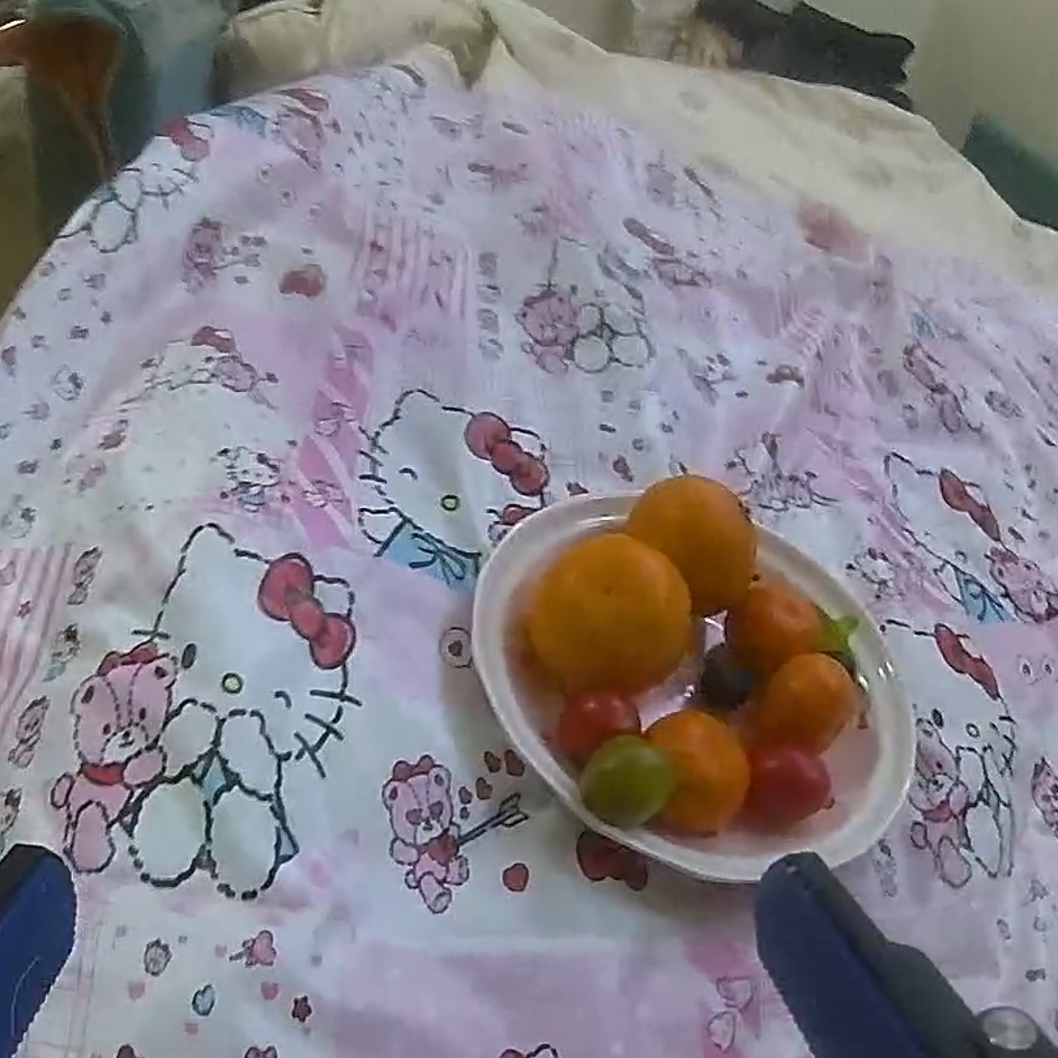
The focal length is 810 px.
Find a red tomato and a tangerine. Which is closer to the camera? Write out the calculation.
Red tomato: at (600, 715), depth ≈ 27.7 cm
Tangerine: at (694, 520), depth ≈ 31.4 cm
Depths: 27.7 < 31.4
Answer: red tomato
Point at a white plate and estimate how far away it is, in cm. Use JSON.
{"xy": [867, 763], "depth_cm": 29.3}
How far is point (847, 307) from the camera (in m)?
0.56
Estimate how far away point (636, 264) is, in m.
0.56
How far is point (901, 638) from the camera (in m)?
0.34
